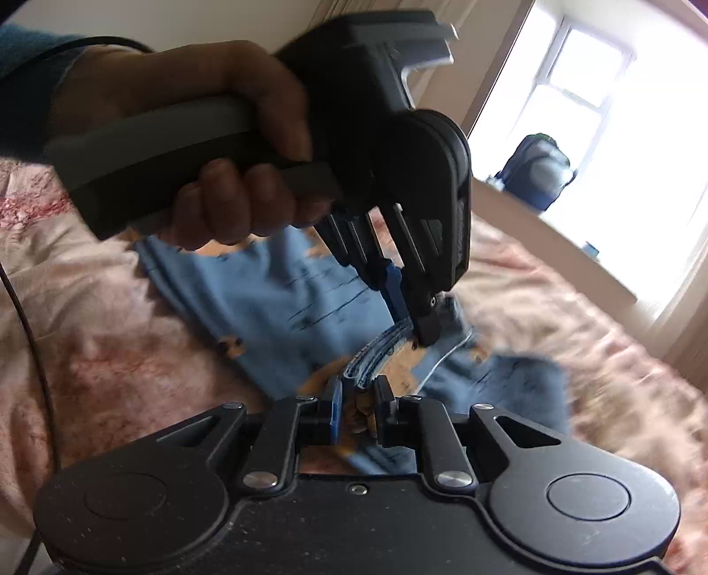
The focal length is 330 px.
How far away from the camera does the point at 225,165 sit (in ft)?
0.368

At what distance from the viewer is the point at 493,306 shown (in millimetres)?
341

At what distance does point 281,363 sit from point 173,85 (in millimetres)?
150

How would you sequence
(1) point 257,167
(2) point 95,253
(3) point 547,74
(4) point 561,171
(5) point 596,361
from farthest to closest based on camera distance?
1. (3) point 547,74
2. (4) point 561,171
3. (5) point 596,361
4. (2) point 95,253
5. (1) point 257,167

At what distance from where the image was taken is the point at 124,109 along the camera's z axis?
0.088 meters

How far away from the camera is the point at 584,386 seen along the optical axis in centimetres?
28.4

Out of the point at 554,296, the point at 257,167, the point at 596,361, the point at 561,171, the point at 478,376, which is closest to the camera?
the point at 257,167

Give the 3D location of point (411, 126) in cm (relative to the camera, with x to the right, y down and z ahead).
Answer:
(1.8, -6.5, 10.7)

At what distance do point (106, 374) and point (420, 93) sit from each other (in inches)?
75.39

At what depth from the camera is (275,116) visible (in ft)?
0.355

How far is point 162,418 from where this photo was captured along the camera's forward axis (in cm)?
12.9

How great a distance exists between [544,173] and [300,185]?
1.733 m

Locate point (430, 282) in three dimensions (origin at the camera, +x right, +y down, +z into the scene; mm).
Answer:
(33, -11, 153)

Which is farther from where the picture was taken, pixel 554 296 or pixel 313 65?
pixel 554 296

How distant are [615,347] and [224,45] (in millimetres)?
548

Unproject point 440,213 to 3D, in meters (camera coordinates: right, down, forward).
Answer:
(0.031, -0.036, 0.124)

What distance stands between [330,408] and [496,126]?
2.127 metres

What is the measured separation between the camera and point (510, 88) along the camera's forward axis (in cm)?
152.4

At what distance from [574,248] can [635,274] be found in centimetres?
86.0

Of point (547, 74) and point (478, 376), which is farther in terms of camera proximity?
point (547, 74)

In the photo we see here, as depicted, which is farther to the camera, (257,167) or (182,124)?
(257,167)

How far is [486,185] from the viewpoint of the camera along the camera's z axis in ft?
5.109

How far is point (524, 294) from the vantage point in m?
0.395
